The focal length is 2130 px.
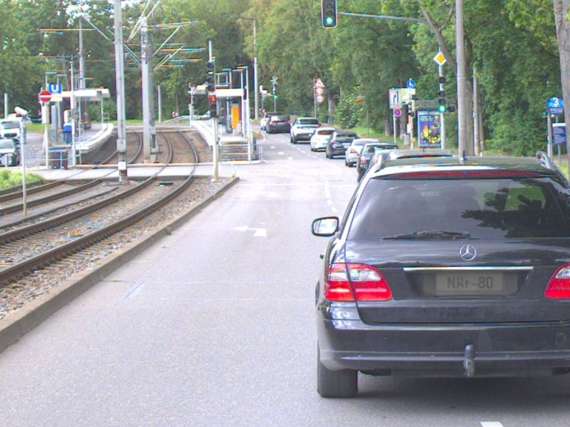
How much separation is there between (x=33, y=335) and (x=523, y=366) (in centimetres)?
614

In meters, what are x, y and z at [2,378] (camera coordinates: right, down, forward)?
(-1.88, 1.09, 14.34)

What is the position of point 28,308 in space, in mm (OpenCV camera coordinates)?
(-2325, 856, 19454)

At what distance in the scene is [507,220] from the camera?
11.7m

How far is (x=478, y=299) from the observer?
1164cm

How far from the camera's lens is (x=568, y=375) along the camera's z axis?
1157 centimetres

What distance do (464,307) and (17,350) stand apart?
17.2 ft

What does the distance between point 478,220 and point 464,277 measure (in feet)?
1.04

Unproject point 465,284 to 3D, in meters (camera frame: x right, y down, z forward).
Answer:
(0.98, 0.39, 11.62)

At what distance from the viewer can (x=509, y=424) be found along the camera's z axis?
1198 cm

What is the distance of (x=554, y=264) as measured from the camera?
11.6m

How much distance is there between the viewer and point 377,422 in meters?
12.0

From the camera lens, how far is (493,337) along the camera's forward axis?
11.6m

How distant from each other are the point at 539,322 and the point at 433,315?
578 millimetres

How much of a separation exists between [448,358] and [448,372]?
23cm

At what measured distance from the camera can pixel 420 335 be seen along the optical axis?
1173 centimetres

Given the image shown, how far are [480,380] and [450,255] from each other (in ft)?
2.29

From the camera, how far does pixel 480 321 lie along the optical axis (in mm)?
11602
